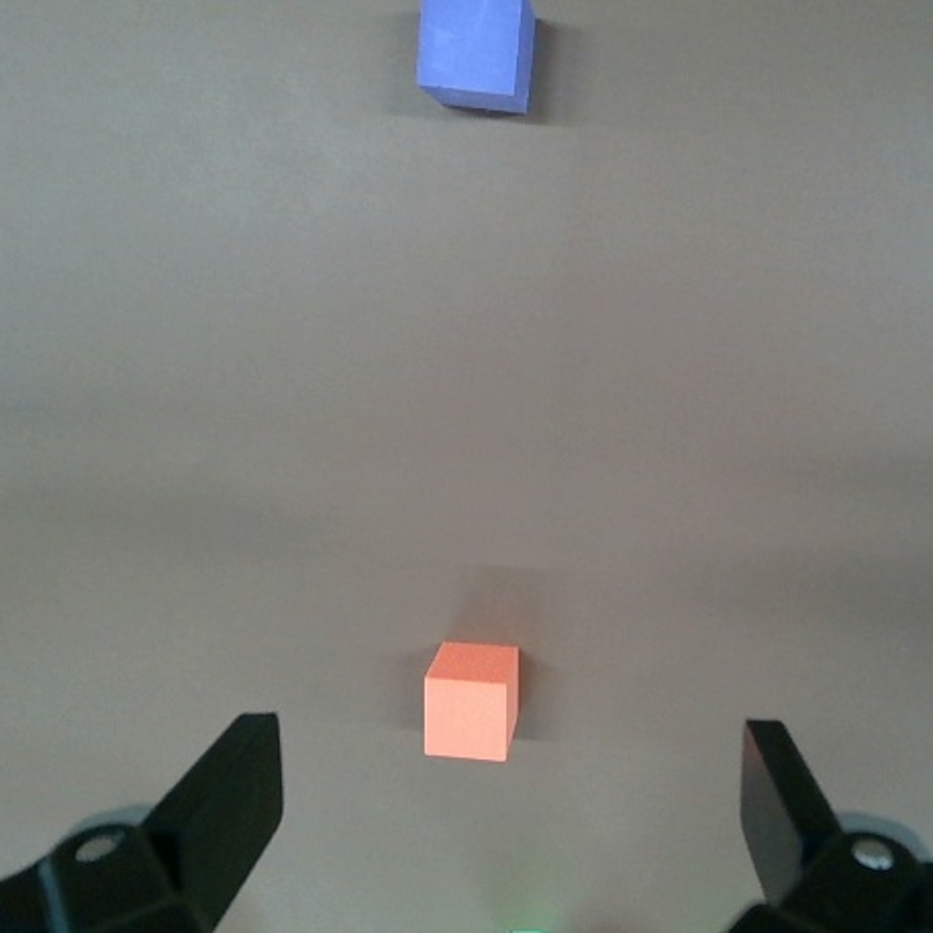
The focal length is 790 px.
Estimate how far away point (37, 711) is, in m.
0.66
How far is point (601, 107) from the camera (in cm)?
52.5
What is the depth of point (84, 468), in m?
0.61
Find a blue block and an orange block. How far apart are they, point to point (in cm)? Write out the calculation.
Blue block: pixel (476, 23), depth ≈ 46.5 cm
Orange block: pixel (472, 678), depth ≈ 57.2 cm
Difference across the image ≈ 41.9 cm
Depth difference = 57.2 - 46.5 = 10.7 cm
Straight-line distance = sqrt(difference across the image^2 + depth difference^2) = sqrt(41.9^2 + 10.7^2) = 43.2 cm
